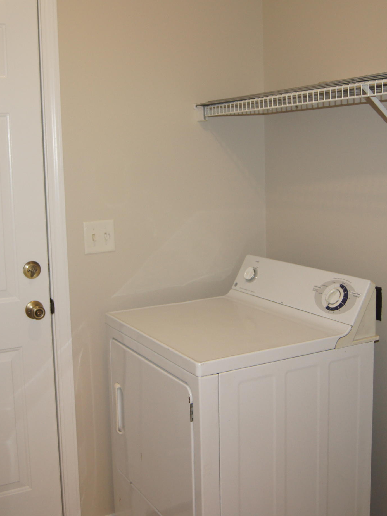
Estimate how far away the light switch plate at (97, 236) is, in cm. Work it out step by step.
Endpoints: (99, 220), (99, 252)
Physical size ≈ 11.5 cm
Size in pixels = 252 - 220 = 32 px
Focal length ≈ 630 px
Depth = focal length · physical size / size in pixels = 630 · 11.5 / 32 = 226.4 cm
